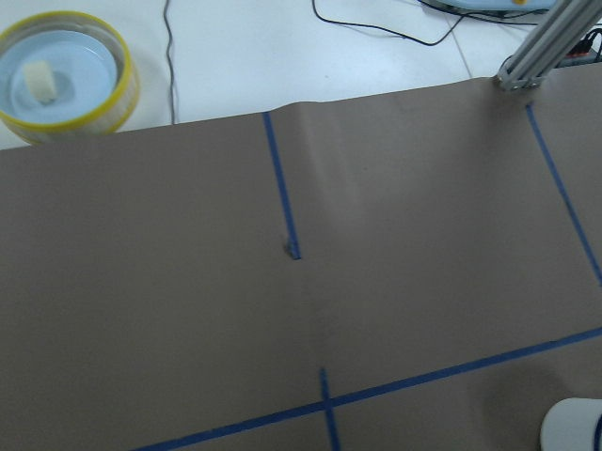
> I need the actual distance from the surface at [359, 28] to the surface at [73, 265], not the on-screen one. In centimetres, please. Tell me briefly.
Straight line: 65.0 centimetres.
> Give me the depth of the surface at [47, 191]. In centimetres, please. Tell me briefly.
Roughly 57.6 centimetres from the viewpoint.
> does the surface at [47, 432] sit further than 100 centimetres away from the lens
Reply YES or NO.
NO
